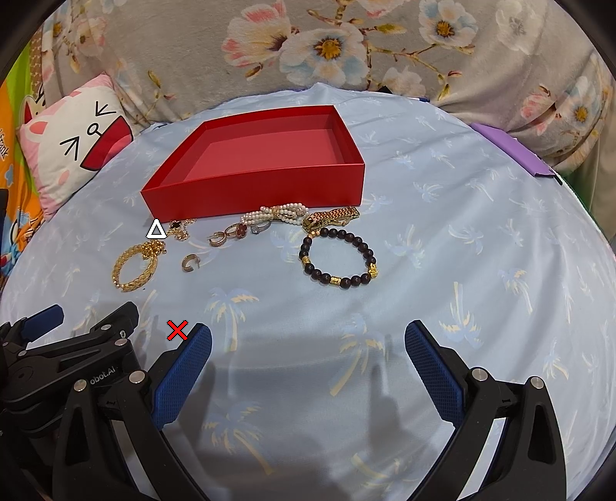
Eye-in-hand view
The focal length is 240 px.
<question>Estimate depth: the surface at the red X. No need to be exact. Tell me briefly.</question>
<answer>About 159 millimetres from the camera.</answer>
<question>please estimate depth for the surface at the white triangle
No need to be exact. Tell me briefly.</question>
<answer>Depth: 241 millimetres.</answer>
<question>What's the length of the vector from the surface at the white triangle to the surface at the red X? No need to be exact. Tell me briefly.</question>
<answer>Best guess: 147 millimetres.</answer>
